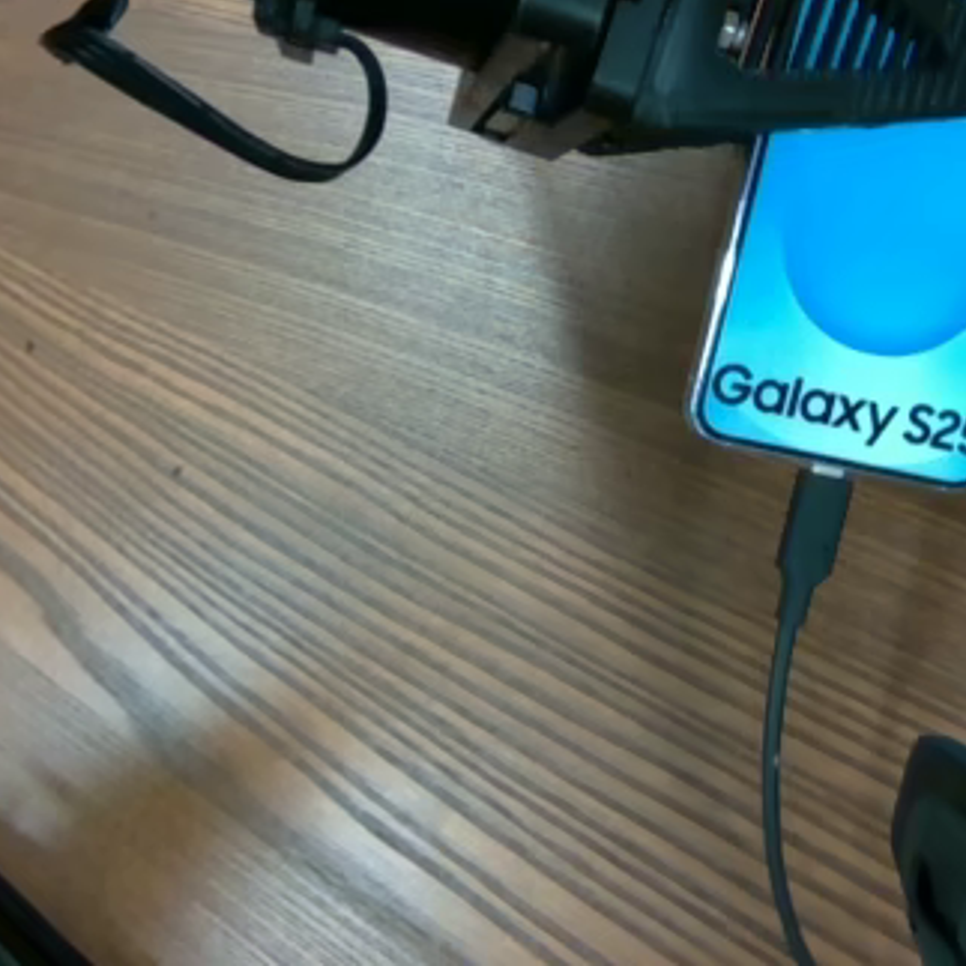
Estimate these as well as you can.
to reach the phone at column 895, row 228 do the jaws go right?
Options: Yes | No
Yes

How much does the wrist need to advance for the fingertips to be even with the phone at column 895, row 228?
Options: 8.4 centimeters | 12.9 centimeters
12.9 centimeters

